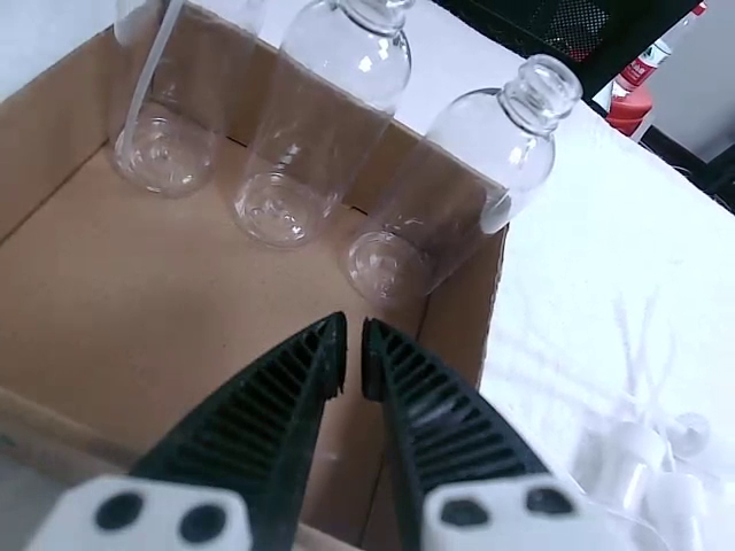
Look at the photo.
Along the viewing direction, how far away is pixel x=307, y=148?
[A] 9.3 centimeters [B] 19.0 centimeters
B
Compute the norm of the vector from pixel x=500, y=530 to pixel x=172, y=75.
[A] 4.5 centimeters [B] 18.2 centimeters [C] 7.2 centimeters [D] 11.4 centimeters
B
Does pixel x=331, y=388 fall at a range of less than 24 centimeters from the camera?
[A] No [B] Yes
B
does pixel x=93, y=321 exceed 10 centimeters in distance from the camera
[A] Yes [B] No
A
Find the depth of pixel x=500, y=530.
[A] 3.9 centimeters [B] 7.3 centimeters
B
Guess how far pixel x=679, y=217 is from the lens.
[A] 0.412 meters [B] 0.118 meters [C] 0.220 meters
A
